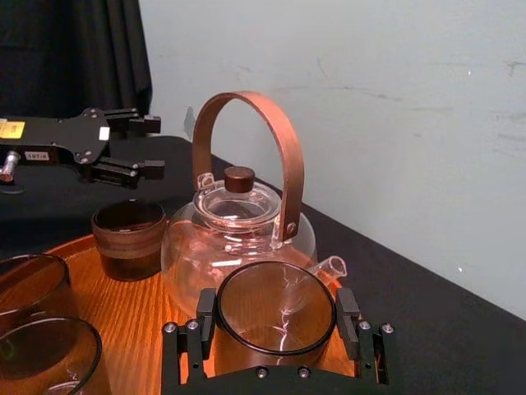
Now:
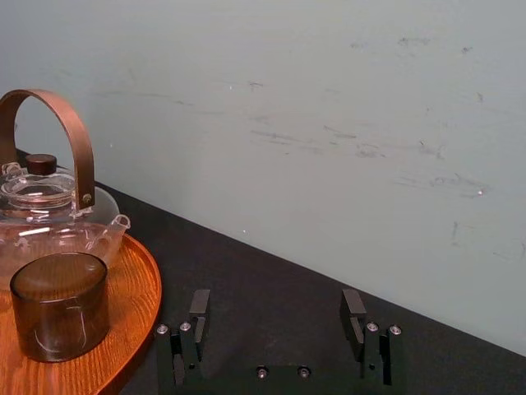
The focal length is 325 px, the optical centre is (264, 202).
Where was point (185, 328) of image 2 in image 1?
on the gripper
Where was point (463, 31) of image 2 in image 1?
out of view
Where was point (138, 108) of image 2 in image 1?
[325, 104]
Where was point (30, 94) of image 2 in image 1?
[237, 97]
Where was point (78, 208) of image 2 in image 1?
[281, 239]
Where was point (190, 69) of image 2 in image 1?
[403, 52]
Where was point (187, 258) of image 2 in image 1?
[388, 302]
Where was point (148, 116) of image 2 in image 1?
[336, 114]
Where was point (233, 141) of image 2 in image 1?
[461, 148]
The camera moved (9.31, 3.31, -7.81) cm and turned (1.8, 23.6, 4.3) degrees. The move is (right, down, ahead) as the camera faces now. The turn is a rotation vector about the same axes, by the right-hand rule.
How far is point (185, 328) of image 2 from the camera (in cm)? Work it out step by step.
Match in image 1: it moves with the camera, so can't triangulate
Depth ≈ 15.1 cm
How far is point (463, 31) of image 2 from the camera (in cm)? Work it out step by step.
Match in image 1: out of view, so can't triangulate
Depth ≈ 30.6 cm
